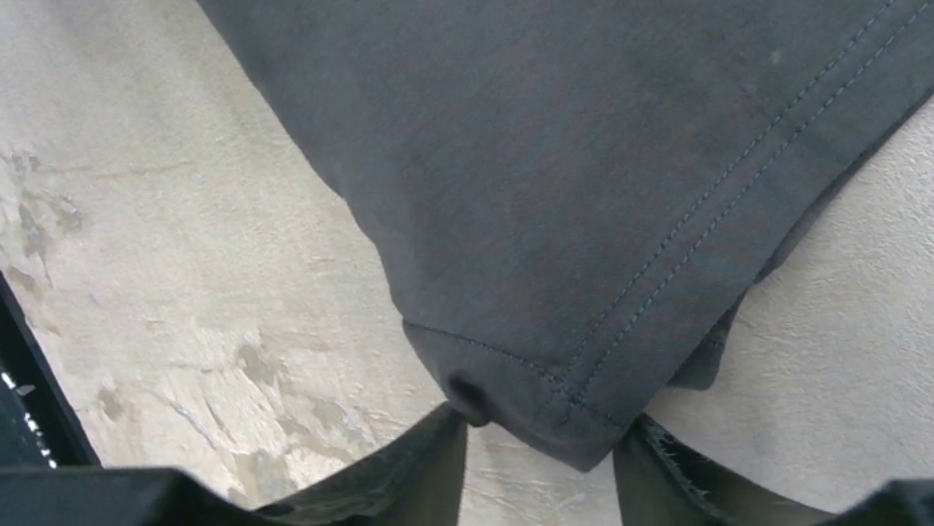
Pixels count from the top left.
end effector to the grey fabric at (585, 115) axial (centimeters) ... 3.0
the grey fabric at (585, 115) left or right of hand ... right
